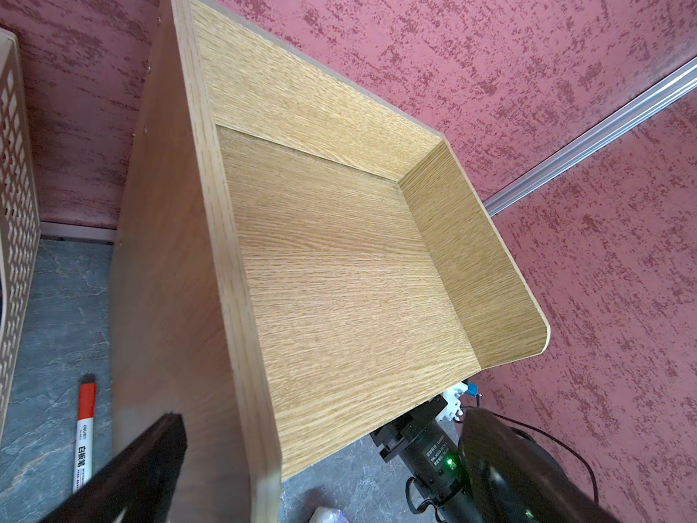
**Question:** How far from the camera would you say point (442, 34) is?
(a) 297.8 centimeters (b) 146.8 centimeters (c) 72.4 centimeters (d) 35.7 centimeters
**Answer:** (d)

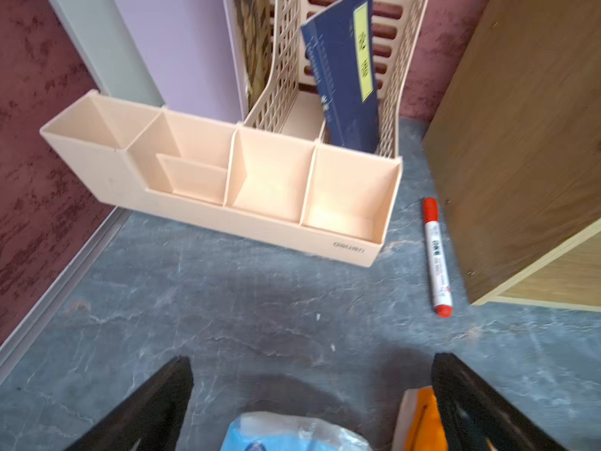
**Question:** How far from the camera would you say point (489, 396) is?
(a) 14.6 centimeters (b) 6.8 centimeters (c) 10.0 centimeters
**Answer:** (b)

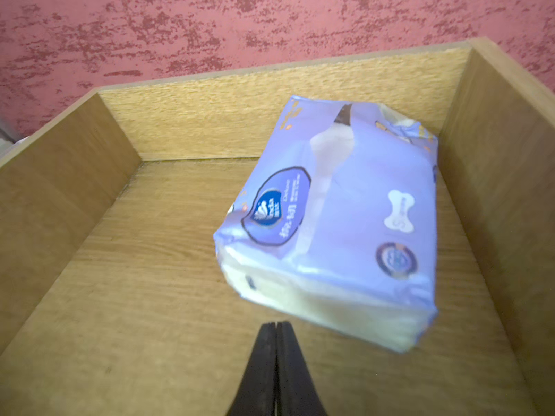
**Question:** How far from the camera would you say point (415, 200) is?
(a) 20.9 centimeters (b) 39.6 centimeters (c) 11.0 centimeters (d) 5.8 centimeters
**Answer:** (c)

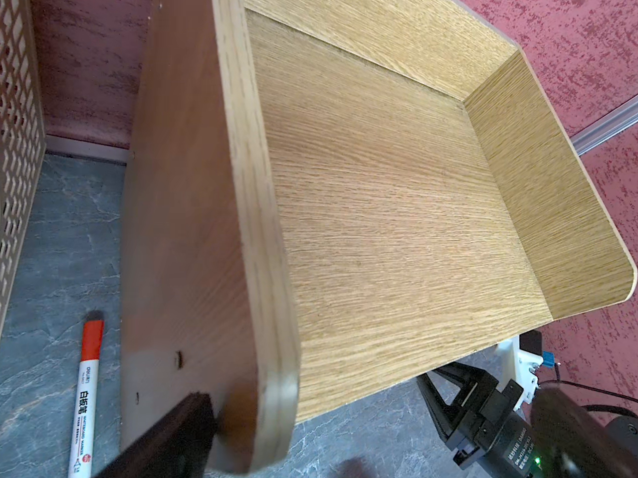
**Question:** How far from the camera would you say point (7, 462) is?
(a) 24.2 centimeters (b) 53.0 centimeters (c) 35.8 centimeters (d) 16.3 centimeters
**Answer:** (c)

